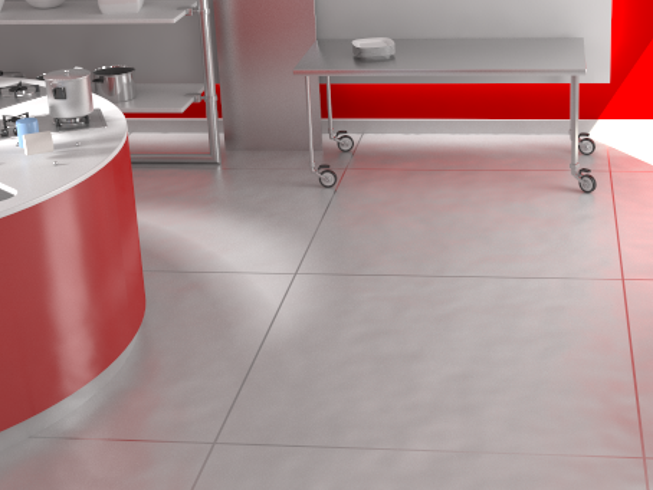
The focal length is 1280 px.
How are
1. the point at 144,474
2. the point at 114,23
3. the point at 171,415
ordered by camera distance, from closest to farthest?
the point at 144,474 < the point at 171,415 < the point at 114,23

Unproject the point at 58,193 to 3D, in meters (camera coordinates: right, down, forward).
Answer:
(-0.94, -0.19, 4.56)

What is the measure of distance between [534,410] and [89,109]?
217 centimetres

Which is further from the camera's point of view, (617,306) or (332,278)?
(332,278)

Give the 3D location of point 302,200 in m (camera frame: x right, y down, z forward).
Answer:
(-0.13, -0.24, 6.88)

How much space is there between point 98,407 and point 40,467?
0.43 m

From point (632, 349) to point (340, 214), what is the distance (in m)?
2.04

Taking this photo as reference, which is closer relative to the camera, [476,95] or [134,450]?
[134,450]

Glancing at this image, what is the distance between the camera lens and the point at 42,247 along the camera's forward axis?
179 inches

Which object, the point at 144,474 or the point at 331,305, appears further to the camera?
the point at 331,305

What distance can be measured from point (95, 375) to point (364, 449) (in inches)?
43.7

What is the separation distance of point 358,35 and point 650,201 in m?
2.00

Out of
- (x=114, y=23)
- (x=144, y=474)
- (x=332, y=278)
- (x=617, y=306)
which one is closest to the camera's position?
(x=144, y=474)

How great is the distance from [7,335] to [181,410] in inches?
28.3

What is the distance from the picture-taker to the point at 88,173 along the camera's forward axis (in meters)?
4.71

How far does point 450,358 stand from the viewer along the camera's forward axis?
5.09 meters

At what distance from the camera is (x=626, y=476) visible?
4.24 meters

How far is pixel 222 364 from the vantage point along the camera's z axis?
5.16 m

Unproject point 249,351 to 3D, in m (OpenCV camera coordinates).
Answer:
(-0.31, 0.43, 5.25)

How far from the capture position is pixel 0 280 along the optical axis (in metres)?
4.42

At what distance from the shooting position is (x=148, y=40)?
25.1 feet

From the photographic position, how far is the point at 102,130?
5.21 metres

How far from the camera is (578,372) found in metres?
4.91
